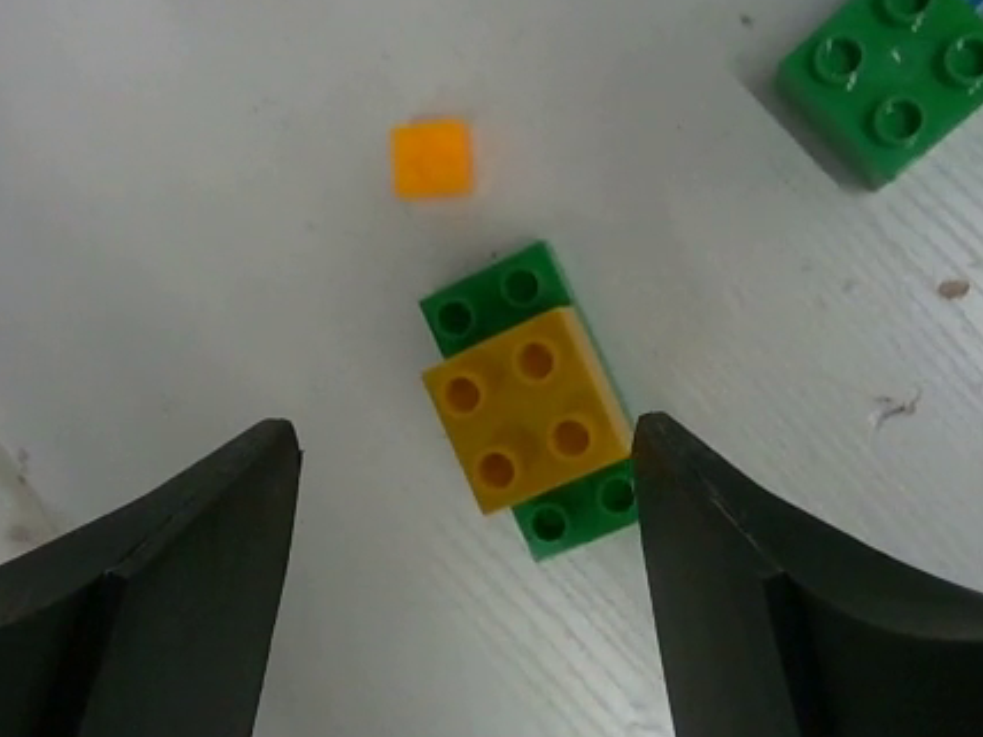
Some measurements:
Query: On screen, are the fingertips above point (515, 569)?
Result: Yes.
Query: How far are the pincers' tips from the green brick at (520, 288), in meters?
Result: Something like 0.053 m.
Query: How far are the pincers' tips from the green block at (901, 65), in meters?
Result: Something like 0.105 m.
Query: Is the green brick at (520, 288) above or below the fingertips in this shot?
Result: In the shot, the green brick at (520, 288) is above the fingertips.
